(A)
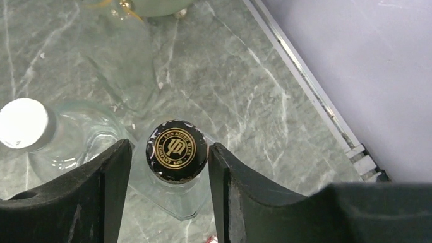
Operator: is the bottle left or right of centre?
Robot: left
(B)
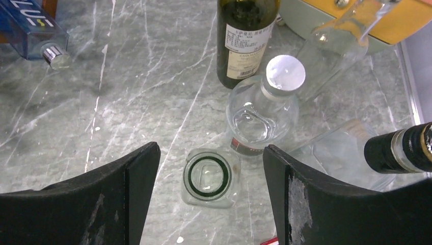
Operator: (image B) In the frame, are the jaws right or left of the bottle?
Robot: right
